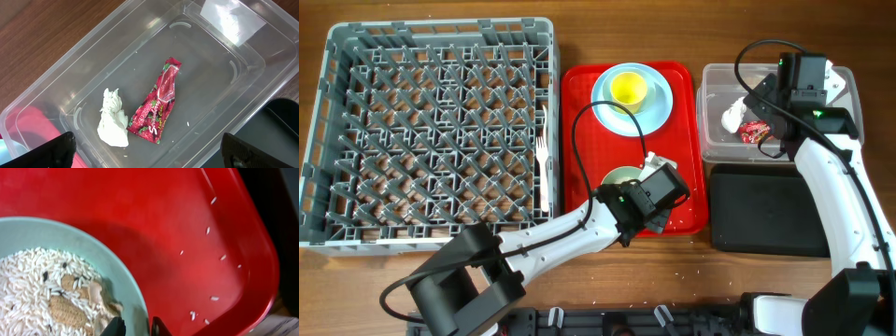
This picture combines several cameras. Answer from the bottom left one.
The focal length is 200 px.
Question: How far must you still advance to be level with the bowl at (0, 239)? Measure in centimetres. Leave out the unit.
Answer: 2.8

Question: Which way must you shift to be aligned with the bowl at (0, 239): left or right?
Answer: left

